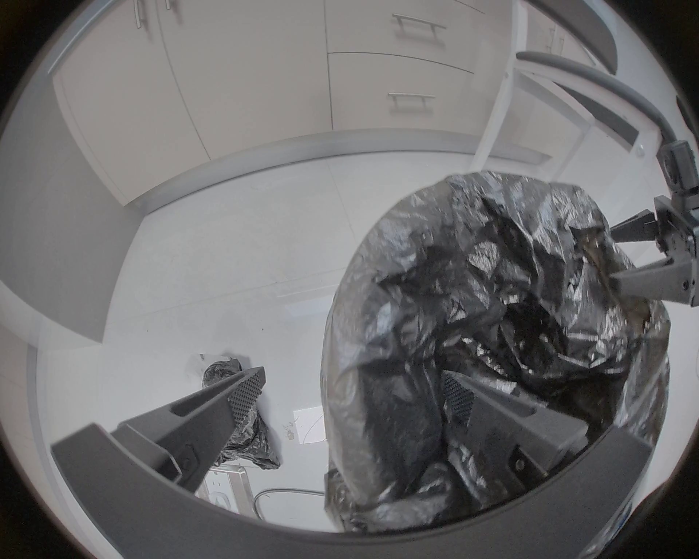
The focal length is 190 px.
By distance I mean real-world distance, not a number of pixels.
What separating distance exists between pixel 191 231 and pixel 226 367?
17.05 inches

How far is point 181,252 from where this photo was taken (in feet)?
1.310

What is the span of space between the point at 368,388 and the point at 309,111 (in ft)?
2.001

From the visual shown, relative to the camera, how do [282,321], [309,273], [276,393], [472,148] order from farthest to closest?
[472,148] → [309,273] → [282,321] → [276,393]

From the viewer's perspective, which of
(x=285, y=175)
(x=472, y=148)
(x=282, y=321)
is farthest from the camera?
(x=472, y=148)

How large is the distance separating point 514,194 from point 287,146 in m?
0.627

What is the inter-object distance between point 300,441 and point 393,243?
1.027 feet

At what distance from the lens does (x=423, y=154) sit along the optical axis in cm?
61.4

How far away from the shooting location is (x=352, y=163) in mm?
566

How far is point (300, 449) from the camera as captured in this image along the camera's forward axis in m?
0.219

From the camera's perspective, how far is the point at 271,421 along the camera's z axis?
238 millimetres

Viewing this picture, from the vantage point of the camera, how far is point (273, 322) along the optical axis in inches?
12.49

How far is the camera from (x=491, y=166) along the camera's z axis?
613mm

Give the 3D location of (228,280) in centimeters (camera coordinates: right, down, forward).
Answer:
(-25.7, 0.1, 35.9)

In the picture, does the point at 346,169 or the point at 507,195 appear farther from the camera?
the point at 346,169

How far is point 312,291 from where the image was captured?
1.135ft

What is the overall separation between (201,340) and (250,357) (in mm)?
117

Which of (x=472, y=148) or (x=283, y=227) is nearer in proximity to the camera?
(x=283, y=227)

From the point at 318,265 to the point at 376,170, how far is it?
0.393m

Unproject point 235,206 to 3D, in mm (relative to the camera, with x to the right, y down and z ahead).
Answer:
(-331, -211, 473)

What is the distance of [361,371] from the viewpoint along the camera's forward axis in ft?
0.207

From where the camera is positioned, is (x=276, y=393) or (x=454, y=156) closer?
(x=276, y=393)

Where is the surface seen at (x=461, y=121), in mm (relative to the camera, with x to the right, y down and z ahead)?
(393, -555, 475)
